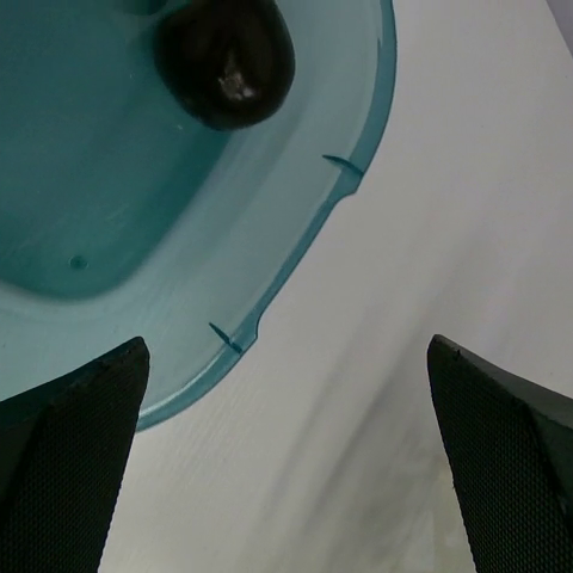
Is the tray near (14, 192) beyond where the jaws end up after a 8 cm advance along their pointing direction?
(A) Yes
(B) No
A
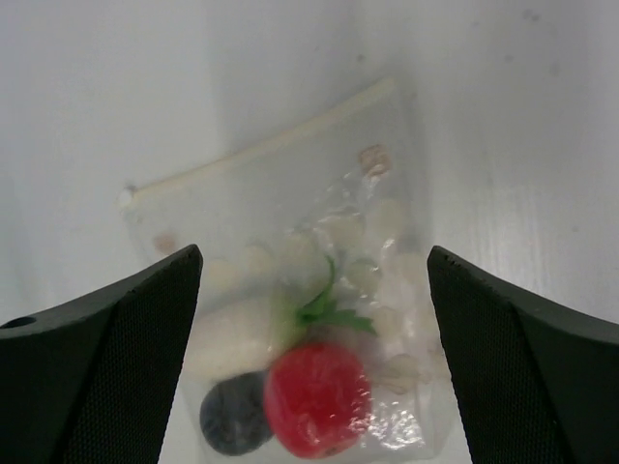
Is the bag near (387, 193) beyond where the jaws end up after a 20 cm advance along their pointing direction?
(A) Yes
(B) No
B
